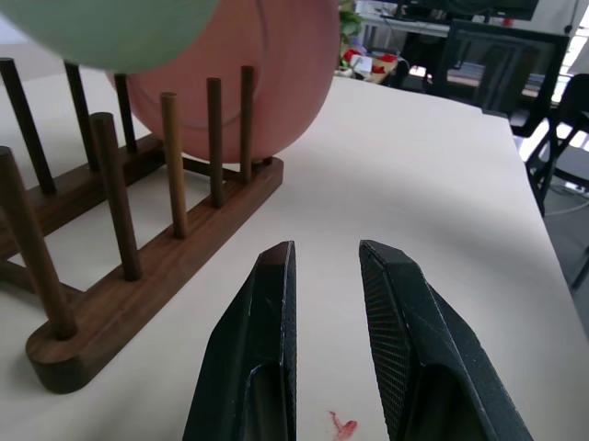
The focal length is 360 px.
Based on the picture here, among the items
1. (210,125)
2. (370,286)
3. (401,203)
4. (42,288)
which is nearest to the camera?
(370,286)

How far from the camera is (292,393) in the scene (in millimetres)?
63

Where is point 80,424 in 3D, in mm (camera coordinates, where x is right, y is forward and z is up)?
(-82, 138, -78)

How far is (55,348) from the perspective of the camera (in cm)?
13.9

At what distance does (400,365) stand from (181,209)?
6.05 inches

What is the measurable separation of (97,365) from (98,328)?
16 millimetres

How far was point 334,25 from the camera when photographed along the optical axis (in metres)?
0.22

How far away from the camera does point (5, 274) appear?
0.596 feet

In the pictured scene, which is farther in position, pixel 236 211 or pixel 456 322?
pixel 236 211

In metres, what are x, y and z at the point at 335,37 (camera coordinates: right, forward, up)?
(0.025, 0.221, 0.114)

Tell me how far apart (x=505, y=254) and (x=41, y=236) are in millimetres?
276

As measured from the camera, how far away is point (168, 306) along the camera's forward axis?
0.625 feet

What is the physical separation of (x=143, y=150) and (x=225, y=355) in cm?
26.0

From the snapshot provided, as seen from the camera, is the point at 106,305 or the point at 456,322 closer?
the point at 456,322

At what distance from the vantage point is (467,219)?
294mm

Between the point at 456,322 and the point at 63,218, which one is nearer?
the point at 456,322

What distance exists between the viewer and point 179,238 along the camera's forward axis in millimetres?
202

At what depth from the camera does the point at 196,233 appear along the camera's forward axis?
208 mm

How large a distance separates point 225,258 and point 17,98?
0.14 m

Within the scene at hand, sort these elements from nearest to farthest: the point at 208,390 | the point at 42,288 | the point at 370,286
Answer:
the point at 208,390 → the point at 370,286 → the point at 42,288

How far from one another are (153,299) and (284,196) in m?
0.14

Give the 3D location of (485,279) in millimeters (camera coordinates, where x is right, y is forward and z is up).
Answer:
(124, 235, -38)

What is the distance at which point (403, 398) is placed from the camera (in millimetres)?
64
